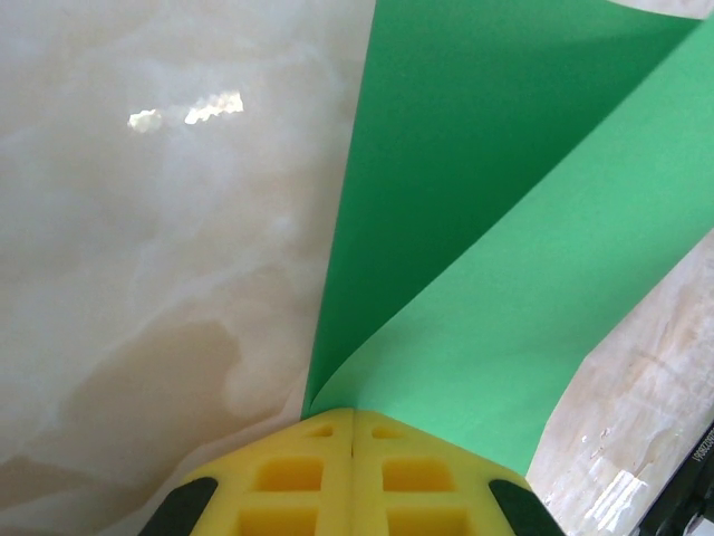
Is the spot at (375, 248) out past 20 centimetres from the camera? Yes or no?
No.
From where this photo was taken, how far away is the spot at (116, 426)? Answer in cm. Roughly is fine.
Its depth is about 6 centimetres.
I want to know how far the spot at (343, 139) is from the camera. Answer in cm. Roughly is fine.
About 7 centimetres.
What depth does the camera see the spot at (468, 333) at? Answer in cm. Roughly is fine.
Around 11 centimetres.
